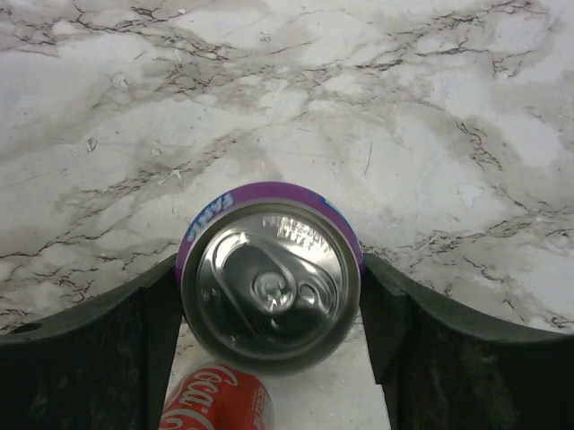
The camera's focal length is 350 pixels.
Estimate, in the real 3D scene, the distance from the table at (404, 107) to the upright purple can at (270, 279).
~0.163 m.

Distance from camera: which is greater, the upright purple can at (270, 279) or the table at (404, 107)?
The table.

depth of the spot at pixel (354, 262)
~0.122 m.

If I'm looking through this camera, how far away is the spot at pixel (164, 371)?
~0.119 m.

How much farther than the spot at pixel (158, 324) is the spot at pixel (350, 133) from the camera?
~0.113 m.

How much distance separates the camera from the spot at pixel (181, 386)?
~0.188 m.

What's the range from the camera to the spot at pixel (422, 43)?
~0.229 m.

